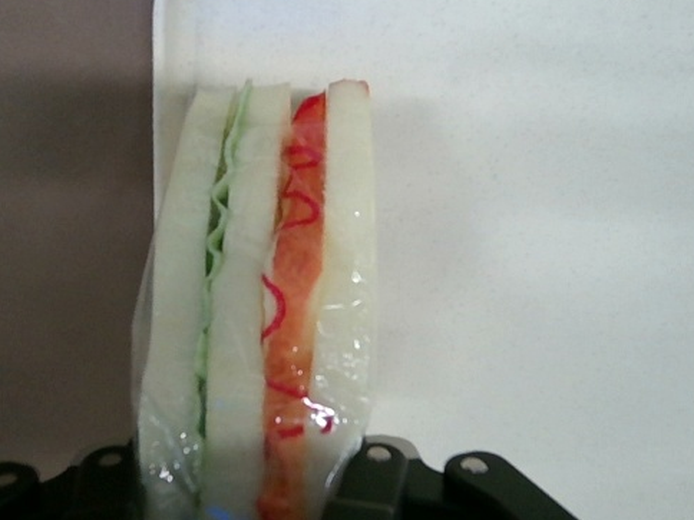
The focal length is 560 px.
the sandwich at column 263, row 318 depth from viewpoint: 105 mm
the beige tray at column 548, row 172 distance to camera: 195 mm
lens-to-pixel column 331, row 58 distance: 176 mm
